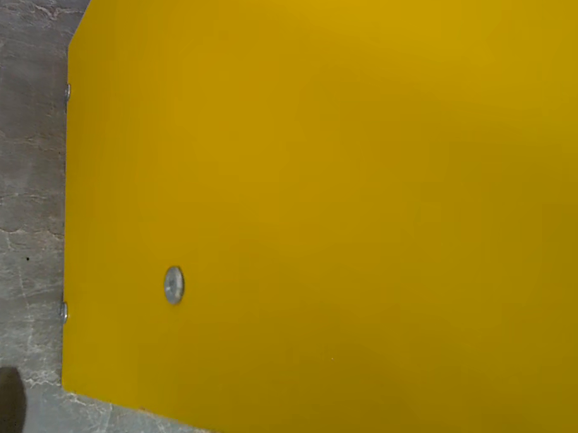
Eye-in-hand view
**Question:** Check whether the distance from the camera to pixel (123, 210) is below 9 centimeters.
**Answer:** No

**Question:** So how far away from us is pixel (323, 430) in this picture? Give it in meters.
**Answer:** 0.090 meters

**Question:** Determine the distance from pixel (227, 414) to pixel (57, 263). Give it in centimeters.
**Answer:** 17.2 centimeters

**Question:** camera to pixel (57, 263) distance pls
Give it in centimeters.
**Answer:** 23.7 centimeters

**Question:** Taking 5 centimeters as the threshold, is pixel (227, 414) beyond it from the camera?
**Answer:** Yes

